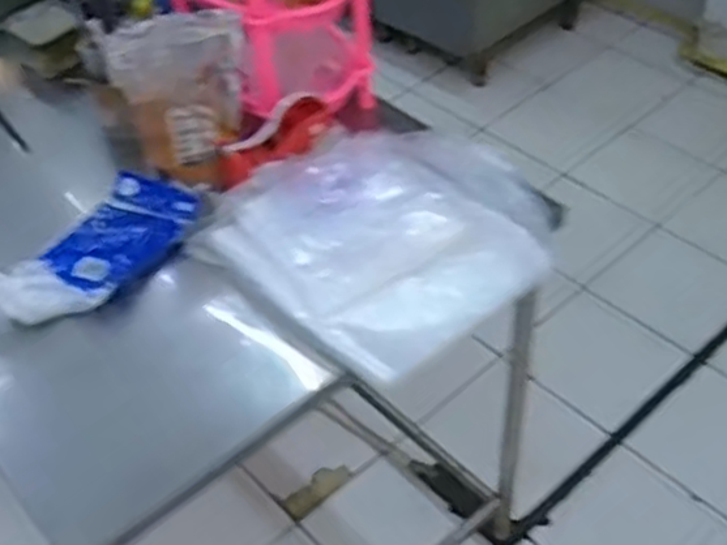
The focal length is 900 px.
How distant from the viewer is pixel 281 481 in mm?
1840

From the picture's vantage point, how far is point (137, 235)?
1091 mm

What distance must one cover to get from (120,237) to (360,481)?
0.935 meters

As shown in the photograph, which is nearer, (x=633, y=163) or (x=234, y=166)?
(x=234, y=166)

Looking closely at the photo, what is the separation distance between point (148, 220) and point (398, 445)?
90.7cm

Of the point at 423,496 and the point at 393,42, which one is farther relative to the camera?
the point at 393,42

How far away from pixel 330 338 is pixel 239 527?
958 mm

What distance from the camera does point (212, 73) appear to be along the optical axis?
110.3cm

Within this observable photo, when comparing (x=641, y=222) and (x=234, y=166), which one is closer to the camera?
(x=234, y=166)

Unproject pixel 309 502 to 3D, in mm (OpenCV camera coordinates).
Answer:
(-109, 468, 1821)

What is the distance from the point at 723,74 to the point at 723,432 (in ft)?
4.077

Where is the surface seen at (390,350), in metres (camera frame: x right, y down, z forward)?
(0.029, 0.082, 0.953)

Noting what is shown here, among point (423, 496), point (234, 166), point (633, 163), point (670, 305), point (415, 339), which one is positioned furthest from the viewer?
point (633, 163)

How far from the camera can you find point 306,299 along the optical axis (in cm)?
100.6

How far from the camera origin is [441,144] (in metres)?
1.147

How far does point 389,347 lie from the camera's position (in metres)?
0.955

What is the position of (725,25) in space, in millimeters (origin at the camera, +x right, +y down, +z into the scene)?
(1024, -701, 2579)

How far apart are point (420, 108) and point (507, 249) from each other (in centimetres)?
157.5

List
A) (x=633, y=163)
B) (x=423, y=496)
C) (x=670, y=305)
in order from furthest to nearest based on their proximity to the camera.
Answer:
1. (x=633, y=163)
2. (x=670, y=305)
3. (x=423, y=496)

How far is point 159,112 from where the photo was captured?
1110mm

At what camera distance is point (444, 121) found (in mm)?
2509

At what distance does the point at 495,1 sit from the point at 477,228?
5.491ft

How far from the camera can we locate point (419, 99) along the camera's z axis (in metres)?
2.604
